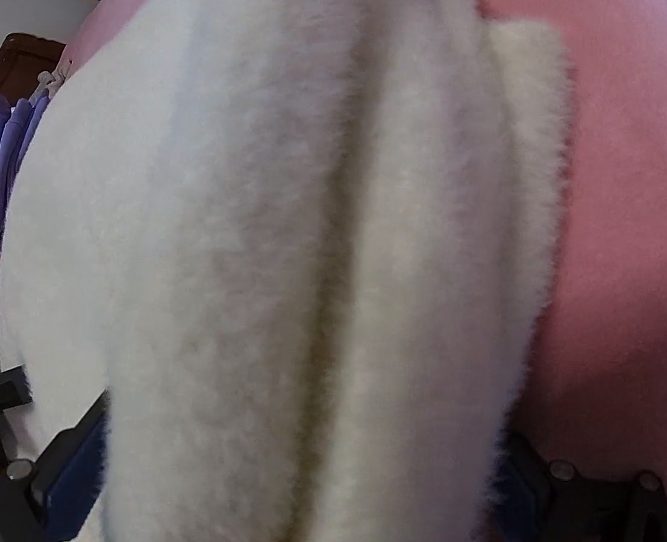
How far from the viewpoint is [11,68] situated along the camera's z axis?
1.090m

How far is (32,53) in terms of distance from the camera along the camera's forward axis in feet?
3.781

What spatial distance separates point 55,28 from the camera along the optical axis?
52.17 inches

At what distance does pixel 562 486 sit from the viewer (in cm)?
5.7

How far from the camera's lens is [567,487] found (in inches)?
2.23
